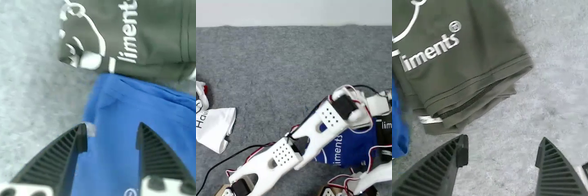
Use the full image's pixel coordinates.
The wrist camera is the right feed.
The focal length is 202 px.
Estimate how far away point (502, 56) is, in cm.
26.0
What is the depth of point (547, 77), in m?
0.305
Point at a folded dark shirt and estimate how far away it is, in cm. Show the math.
Location: (454, 58)
Edge pixels: (394, 75), (507, 15)
Size in the image = √((507 − 394)² + (75 − 15)²) = 128 px
Actual size ≈ 15.7 cm
Depth = focal length × actual size / size in the image = 202 × 15.7 / 128 = 24.8 cm
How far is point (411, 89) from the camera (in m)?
0.242
